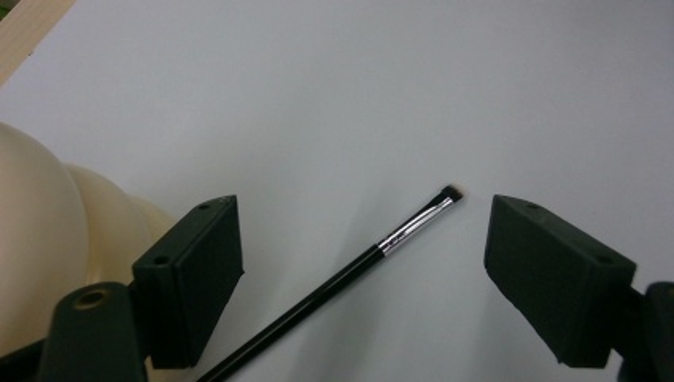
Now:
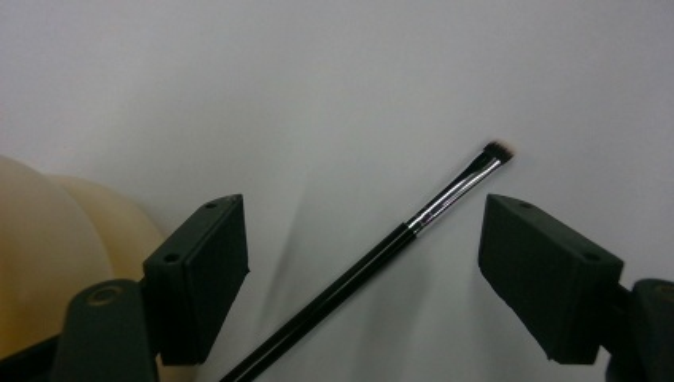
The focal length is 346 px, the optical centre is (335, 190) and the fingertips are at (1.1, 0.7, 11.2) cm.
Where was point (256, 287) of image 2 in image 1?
[257, 286]
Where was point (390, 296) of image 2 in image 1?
[360, 306]
